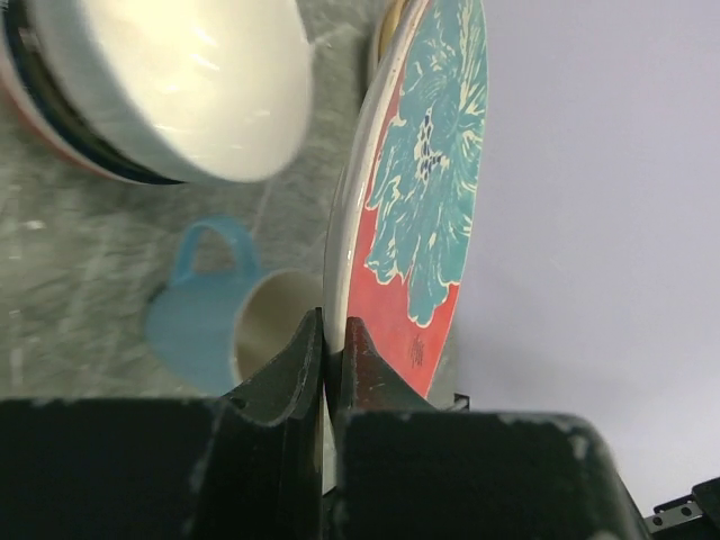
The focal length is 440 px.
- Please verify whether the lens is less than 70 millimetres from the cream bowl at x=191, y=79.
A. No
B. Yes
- A
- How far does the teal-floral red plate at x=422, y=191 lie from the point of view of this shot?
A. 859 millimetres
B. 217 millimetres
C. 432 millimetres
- B
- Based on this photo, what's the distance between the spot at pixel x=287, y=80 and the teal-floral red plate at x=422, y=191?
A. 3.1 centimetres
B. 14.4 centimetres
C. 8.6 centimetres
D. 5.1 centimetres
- C
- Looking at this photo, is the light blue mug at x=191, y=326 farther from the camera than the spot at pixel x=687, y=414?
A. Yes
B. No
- B
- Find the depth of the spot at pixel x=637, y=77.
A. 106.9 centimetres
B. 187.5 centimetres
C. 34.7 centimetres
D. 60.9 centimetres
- D
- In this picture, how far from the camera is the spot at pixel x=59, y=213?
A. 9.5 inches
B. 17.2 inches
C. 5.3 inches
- A
